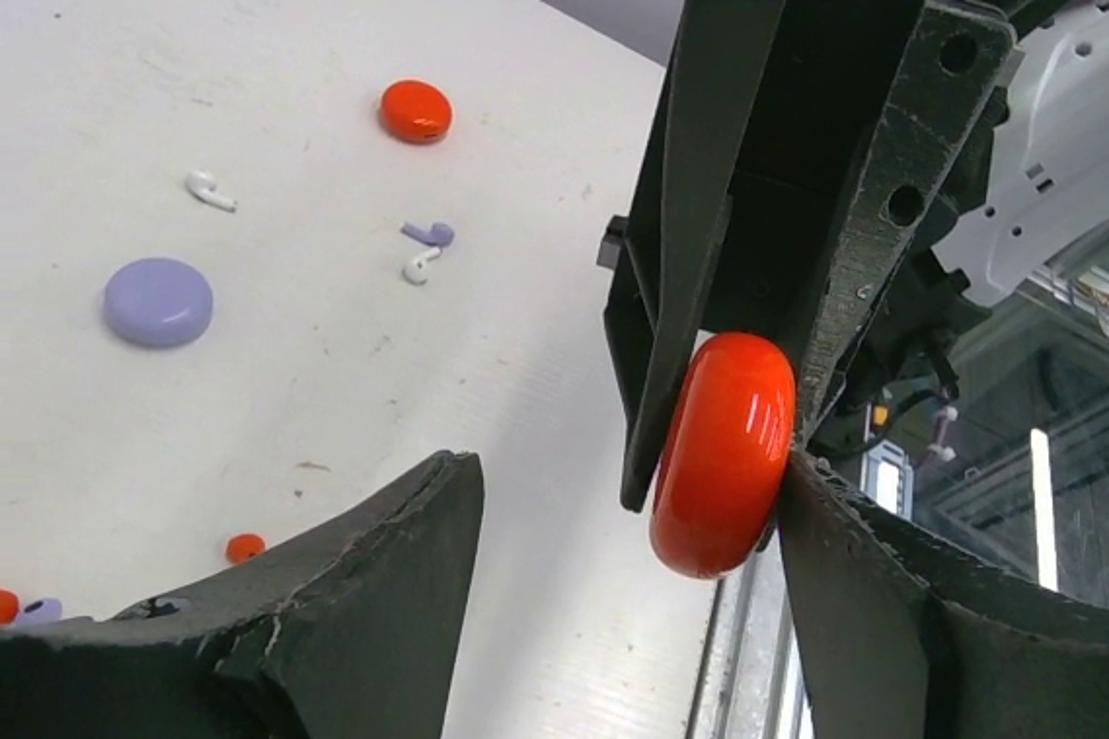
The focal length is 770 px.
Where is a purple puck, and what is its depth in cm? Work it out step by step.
Pixel: (158, 299)
Edges: (157, 258), (157, 346)
Apparent size = 346 - 258 = 88 px
Real size ≈ 4.8 cm
Depth = focal length × real size / apparent size = 770 × 4.8 / 88 = 42.0 cm
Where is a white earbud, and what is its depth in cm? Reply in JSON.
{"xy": [201, 182], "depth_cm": 45.0}
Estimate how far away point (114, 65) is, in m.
0.476
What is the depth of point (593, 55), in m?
0.668
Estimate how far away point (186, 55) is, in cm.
50.1
